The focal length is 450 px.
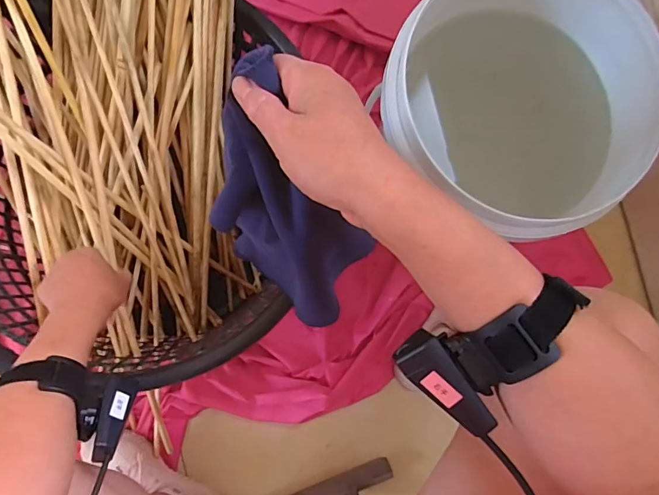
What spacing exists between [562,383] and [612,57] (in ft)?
1.474

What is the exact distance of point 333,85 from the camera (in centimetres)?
25.7

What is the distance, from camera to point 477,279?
0.787ft

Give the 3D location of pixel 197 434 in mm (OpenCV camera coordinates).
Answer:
(-210, 298, 680)

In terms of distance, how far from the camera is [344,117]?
246mm

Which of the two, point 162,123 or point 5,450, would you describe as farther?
point 162,123

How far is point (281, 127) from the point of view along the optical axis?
253 mm

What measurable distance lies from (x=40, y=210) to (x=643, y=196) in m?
0.874

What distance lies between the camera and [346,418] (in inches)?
27.70

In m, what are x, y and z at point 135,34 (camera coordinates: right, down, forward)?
(-0.231, -0.249, 0.554)

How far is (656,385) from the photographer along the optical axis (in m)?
0.232

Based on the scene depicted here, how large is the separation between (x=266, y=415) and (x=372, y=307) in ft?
0.778

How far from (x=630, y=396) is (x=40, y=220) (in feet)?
1.941

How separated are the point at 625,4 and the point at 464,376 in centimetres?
46.6

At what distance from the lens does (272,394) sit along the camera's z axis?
2.207 ft

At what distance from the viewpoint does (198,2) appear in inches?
21.02

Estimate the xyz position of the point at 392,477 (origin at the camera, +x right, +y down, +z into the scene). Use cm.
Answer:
(10.0, 36.6, 67.8)

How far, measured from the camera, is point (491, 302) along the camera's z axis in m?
0.241

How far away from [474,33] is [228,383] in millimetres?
610

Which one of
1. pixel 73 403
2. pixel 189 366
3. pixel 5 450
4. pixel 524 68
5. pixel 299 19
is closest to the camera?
pixel 5 450

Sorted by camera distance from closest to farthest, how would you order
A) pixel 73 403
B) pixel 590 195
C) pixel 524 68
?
pixel 73 403 → pixel 590 195 → pixel 524 68

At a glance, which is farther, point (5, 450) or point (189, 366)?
point (189, 366)
